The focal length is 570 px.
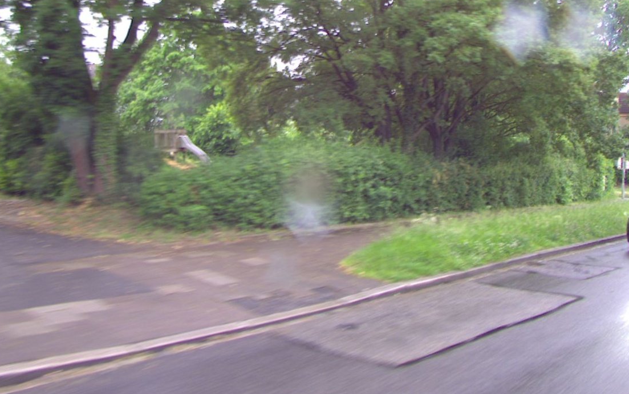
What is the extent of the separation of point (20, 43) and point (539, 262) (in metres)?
11.3

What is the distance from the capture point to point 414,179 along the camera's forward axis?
15.9 metres

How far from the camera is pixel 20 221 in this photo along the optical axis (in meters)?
11.7

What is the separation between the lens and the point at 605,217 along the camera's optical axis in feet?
53.0

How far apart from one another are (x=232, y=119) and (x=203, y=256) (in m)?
11.6

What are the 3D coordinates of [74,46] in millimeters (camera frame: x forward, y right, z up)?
(12051, -5412, 3270)

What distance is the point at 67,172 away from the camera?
1376 cm

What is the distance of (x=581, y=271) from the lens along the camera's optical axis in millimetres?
9907

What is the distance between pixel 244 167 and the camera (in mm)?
11380

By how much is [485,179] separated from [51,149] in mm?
13792

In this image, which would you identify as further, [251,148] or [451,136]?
[451,136]

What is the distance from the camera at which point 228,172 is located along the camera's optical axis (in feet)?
36.8

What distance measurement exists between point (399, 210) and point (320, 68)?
23.4 feet

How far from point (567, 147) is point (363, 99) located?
656 inches

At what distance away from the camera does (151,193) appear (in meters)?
10.8

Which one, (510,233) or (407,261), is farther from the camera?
(510,233)

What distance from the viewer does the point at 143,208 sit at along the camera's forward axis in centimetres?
1101

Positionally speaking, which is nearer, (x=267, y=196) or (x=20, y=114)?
(x=267, y=196)

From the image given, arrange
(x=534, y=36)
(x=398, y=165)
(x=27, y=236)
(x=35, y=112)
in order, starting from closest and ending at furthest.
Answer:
(x=27, y=236), (x=35, y=112), (x=398, y=165), (x=534, y=36)

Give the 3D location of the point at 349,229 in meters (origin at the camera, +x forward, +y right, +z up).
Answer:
(12.77, 0.73, -0.68)

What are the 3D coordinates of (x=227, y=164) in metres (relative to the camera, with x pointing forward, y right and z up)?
(12.26, -1.92, 0.68)

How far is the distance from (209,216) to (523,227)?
22.2 ft

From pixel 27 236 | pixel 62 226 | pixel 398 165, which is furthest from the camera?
pixel 398 165
